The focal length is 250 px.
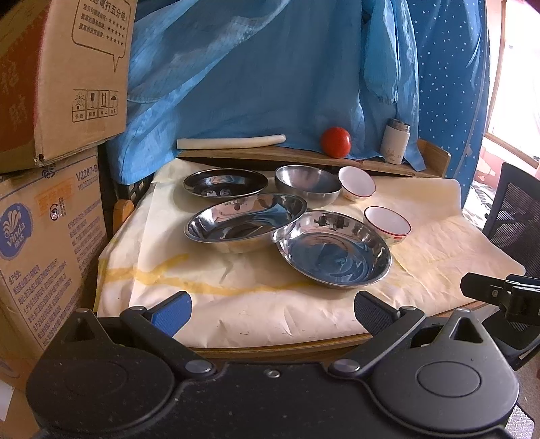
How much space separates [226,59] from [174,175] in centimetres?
25.3

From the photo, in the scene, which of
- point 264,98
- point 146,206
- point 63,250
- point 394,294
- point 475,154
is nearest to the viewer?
point 63,250

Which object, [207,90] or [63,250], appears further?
[207,90]

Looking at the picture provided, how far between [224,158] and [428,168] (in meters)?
0.547

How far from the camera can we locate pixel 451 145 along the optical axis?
60.5cm

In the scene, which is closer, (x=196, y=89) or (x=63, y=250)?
(x=63, y=250)

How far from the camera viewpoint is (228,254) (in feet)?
1.049

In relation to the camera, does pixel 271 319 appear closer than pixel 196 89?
Yes

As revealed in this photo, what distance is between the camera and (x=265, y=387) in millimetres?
53

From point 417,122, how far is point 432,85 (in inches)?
5.08

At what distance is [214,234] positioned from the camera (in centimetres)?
34.1

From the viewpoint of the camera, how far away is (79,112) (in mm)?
147

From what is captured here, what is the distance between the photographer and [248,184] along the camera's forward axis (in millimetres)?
485

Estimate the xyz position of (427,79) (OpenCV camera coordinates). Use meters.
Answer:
(0.418, -0.416, 0.494)

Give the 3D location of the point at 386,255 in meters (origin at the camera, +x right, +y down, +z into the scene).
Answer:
(0.153, 0.031, 0.319)

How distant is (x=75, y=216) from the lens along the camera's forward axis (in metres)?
0.210

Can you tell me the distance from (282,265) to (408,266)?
0.666 feet

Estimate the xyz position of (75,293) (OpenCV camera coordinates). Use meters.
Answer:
(-0.214, 0.065, 0.205)

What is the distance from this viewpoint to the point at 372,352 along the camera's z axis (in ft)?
0.214

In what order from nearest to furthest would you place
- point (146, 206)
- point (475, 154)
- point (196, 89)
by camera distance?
1. point (146, 206)
2. point (196, 89)
3. point (475, 154)

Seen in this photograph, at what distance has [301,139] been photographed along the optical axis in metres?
0.550

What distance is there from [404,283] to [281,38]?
507 millimetres

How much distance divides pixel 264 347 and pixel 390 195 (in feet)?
1.622
